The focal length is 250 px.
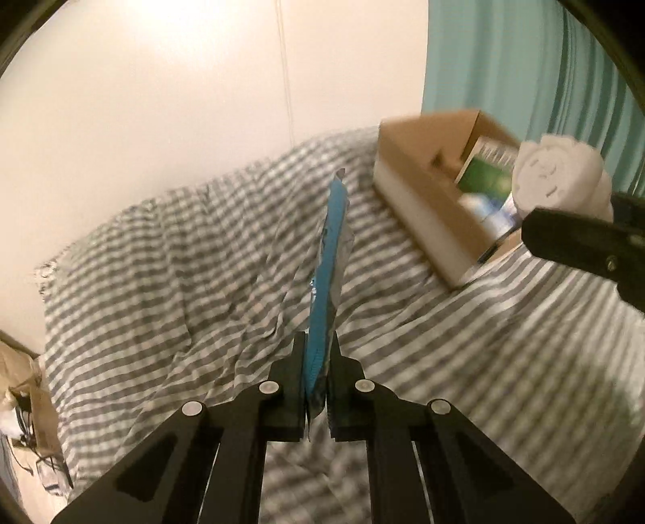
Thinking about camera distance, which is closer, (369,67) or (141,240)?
(141,240)

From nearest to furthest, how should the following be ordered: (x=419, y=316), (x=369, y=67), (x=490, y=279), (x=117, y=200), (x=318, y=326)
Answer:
(x=318, y=326)
(x=419, y=316)
(x=490, y=279)
(x=117, y=200)
(x=369, y=67)

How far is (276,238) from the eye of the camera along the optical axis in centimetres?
30.9

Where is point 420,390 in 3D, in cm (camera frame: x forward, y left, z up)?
(15.5, -7.7, -8.5)

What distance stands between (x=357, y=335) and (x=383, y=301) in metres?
0.061

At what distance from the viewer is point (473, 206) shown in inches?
7.72

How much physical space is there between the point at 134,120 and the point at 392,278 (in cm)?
40.8

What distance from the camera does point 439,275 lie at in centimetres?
26.0

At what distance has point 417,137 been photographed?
0.289 m

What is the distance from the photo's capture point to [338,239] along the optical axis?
0.323 feet

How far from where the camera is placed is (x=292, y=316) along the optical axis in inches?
10.03

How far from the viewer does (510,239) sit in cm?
18.2

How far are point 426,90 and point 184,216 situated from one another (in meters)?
0.610

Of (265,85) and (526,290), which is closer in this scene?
(526,290)

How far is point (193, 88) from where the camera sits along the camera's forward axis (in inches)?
9.76

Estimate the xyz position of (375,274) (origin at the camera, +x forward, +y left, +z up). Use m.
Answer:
(0.269, -0.068, 0.000)

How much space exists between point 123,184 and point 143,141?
7.6 centimetres

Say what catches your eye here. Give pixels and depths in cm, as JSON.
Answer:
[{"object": "grey-and-white striped bed cover", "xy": [161, 258], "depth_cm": 27.5}, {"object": "flat blue-and-silver foil packet", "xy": [329, 258], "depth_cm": 9.9}]
